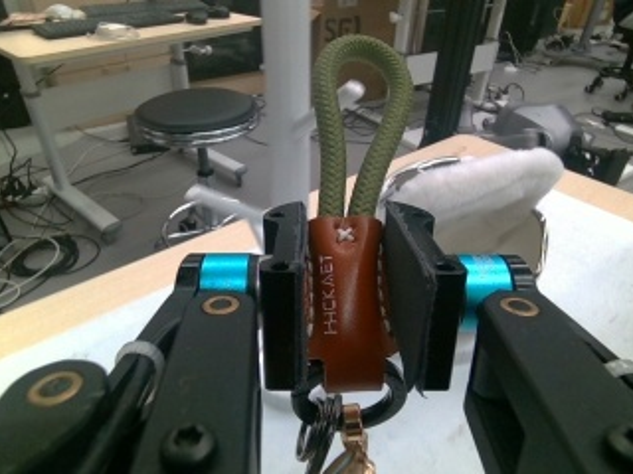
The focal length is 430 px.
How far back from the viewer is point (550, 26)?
3476 mm

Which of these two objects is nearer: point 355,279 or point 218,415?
point 218,415

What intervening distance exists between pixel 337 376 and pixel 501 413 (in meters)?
0.033

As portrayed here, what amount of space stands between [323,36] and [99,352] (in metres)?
2.364

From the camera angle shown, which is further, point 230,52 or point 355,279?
point 230,52

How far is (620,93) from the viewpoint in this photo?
287.2 cm

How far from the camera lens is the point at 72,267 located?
137.4cm

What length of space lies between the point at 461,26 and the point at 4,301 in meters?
1.681

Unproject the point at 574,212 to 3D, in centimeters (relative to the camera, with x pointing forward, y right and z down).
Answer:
(50.2, 29.9, -2.9)

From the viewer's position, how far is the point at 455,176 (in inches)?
10.05

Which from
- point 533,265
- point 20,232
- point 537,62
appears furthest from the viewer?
point 537,62

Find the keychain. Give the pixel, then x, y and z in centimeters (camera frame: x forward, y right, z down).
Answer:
[349, 287], at (9.7, 0.7, 1.1)

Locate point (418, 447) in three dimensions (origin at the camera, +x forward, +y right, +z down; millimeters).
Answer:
(270, 64, 132)

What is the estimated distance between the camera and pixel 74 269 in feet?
4.493

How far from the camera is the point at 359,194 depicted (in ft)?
0.368

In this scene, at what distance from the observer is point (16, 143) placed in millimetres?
2073

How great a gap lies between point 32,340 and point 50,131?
145.6cm

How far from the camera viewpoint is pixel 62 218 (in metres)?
1.596
